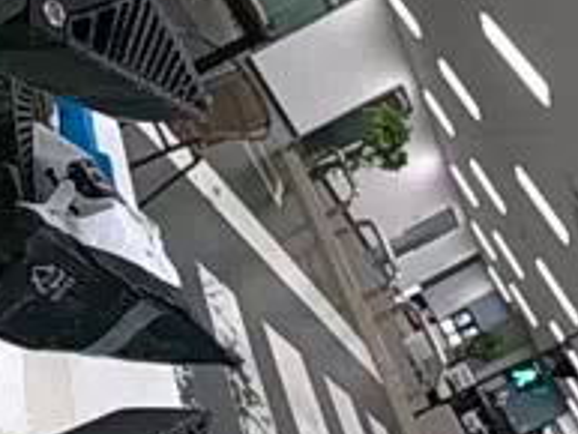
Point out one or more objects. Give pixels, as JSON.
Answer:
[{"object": "packet", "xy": [64, 288]}]

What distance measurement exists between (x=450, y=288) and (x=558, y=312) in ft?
4.64

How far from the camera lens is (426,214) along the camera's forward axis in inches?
320.63

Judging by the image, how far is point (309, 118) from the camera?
26.454 feet

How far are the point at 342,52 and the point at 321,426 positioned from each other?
5.05 metres

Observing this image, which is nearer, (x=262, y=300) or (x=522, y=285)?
(x=262, y=300)

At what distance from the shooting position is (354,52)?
306.35 inches

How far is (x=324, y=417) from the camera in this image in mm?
4087

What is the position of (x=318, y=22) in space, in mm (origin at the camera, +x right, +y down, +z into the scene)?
(375, -2249, 7783)

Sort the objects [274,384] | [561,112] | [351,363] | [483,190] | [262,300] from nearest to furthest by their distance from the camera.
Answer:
[274,384] → [262,300] → [561,112] → [351,363] → [483,190]

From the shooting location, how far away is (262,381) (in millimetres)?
3424

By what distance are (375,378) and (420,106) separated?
11.389ft

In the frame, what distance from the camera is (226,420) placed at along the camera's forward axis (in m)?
2.75

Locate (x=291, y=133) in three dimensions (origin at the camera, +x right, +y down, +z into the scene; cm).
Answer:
(6.8, -101.0, 815.3)

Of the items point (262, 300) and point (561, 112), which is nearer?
point (262, 300)

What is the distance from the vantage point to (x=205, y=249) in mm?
3790

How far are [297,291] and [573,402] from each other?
5552mm

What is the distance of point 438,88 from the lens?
7.57 metres
